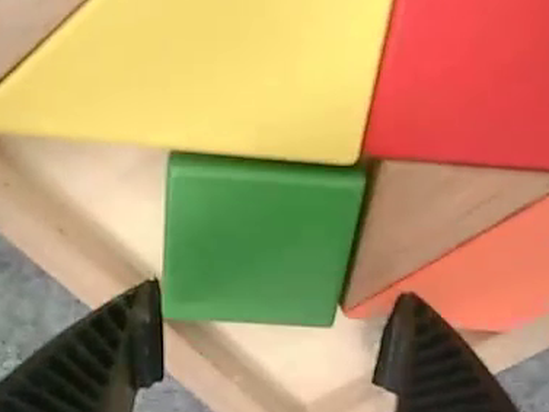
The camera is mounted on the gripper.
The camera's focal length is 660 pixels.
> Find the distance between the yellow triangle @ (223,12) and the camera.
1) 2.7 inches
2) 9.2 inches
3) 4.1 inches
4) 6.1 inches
3
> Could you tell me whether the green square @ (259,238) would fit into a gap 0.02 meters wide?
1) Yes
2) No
2
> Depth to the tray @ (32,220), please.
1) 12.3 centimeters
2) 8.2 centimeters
1
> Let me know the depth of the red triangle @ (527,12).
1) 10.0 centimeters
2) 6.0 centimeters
1
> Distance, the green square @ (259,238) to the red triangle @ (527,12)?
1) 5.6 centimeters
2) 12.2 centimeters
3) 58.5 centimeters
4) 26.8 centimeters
1
